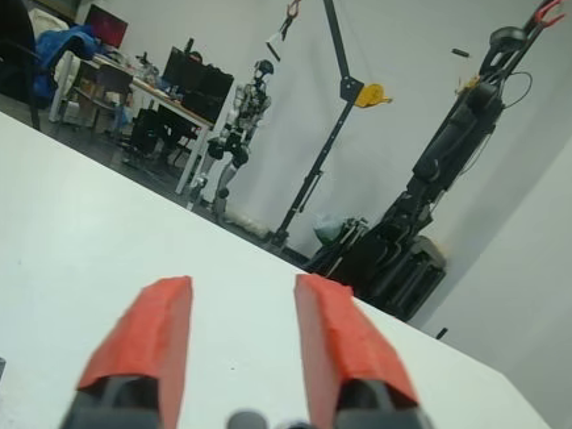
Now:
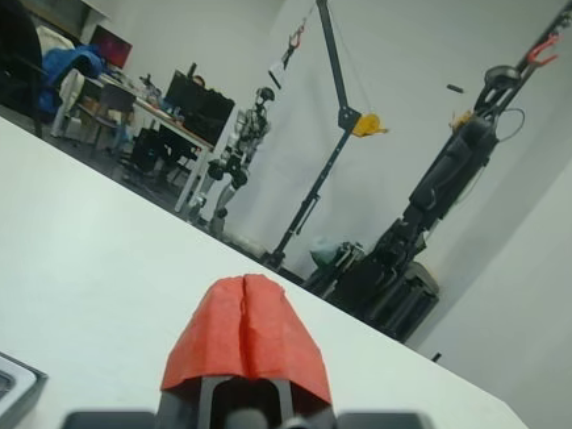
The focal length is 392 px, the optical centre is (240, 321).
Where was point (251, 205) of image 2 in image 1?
[253, 184]
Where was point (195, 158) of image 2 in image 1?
[195, 137]
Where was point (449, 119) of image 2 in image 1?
[454, 86]
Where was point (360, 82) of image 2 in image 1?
[362, 50]
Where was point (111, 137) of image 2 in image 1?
[109, 120]
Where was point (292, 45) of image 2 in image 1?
[290, 14]
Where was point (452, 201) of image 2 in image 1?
[458, 171]
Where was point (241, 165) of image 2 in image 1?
[241, 142]
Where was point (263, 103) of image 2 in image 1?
[262, 76]
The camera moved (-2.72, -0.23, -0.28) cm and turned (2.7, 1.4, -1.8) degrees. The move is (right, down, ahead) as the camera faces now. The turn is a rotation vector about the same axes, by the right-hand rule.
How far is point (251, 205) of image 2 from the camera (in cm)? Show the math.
Match in image 1: (253, 184)
Lens distortion: small
Corrected for the turn = (253, 184) rotated by (-2.7, -1.4, 1.8) degrees = (247, 205)
Shift in x = 247 - 251 = -4 px, too small to triangulate
Depth: about 319.2 cm
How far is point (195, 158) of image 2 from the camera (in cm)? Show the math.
Match in image 1: (195, 137)
Lens distortion: small
Corrected for the turn = (195, 137) rotated by (-2.7, -1.4, 1.8) degrees = (192, 157)
Shift in x = 192 - 195 = -3 px, too small to triangulate
Depth: about 367.5 cm
